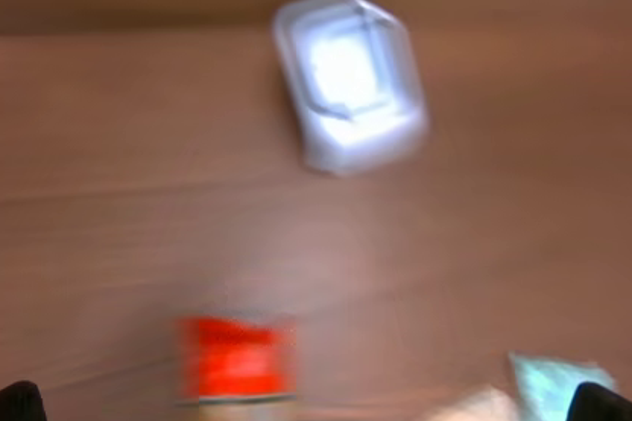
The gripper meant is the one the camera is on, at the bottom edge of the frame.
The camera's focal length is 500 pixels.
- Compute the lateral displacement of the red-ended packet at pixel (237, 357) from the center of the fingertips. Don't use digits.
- Left by fifty millimetres.
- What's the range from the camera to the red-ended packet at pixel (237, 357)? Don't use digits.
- Three hundred ninety-nine millimetres.
